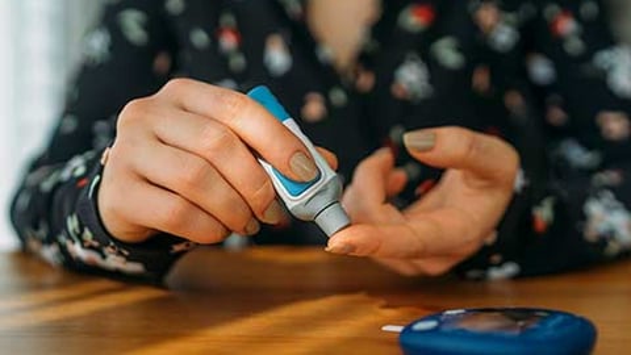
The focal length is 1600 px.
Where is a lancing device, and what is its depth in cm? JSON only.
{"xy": [306, 192], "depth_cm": 86.6}
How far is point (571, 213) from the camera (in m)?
1.192
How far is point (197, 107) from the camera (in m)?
0.905
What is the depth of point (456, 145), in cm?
98.0
